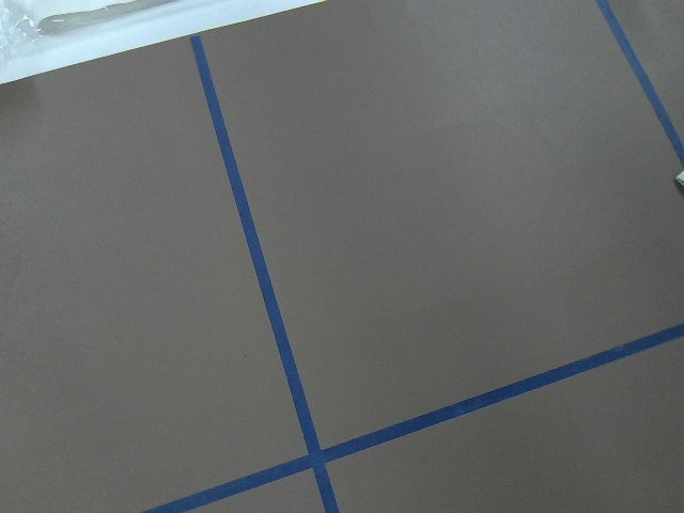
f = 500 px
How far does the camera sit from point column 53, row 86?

0.461 m from the camera.

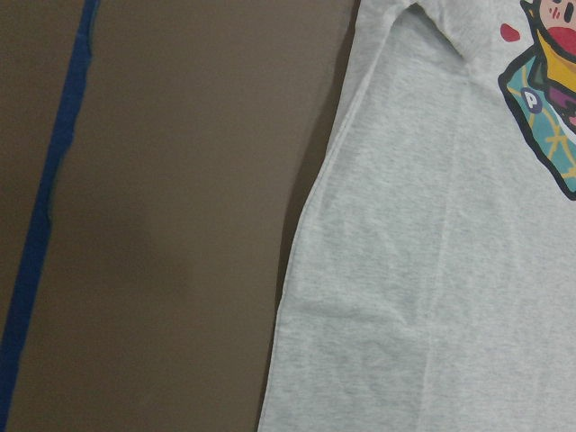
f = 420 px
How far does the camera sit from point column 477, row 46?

0.309 m from the camera.

